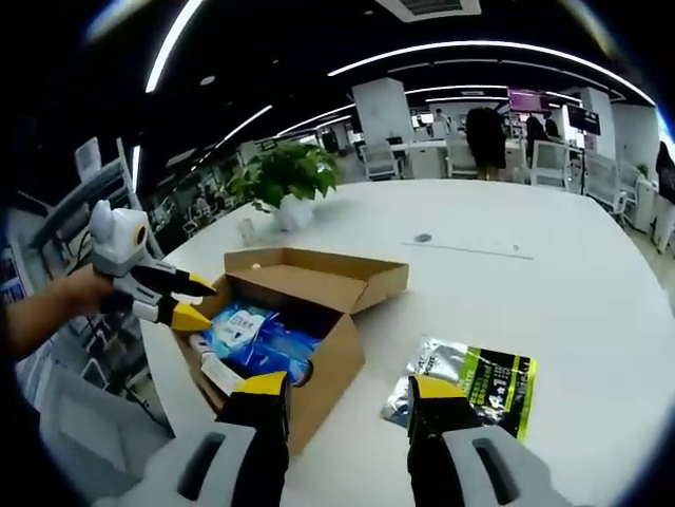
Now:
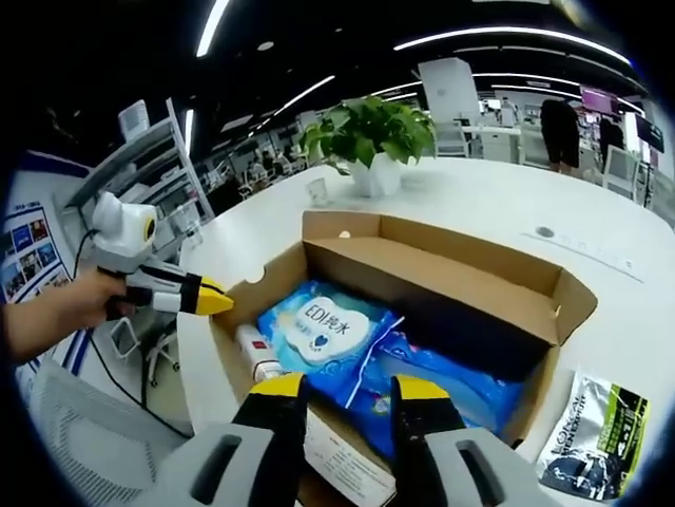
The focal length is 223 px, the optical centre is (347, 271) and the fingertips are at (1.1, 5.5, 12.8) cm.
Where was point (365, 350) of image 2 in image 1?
[255, 334]
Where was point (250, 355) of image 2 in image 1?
[197, 350]
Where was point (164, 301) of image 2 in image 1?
[141, 310]
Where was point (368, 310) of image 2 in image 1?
[265, 312]
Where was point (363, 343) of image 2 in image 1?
[259, 332]
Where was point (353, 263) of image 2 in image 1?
[254, 285]
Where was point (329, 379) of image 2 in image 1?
[238, 353]
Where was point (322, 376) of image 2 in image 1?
[235, 353]
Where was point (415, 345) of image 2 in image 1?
[289, 330]
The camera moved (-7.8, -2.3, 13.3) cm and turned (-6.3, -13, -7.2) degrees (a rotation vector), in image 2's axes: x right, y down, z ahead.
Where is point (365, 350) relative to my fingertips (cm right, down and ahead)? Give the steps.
Same point in image 1: (255, 334)
Lens distortion: too large to triangulate
Estimated depth ≈ 17.0 cm
Right of the camera ≈ 1.5 cm
Down from the camera ≈ 6.3 cm
From the fingertips = (right, down, depth) - fingertips = (1.5, 6.3, 17.0) - (1.1, 5.5, 12.8) = (0.4, 0.8, 4.2) cm
Between the fingers? no
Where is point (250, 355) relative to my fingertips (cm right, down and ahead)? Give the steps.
Same point in image 1: (197, 350)
Lens distortion: too large to triangulate
Estimated depth ≈ 20.9 cm
Right of the camera ≈ -10.3 cm
Down from the camera ≈ 8.9 cm
From the fingertips = (right, down, depth) - fingertips = (-10.3, 8.9, 20.9) - (1.1, 5.5, 12.8) = (-11.4, 3.4, 8.1) cm
Between the fingers? no
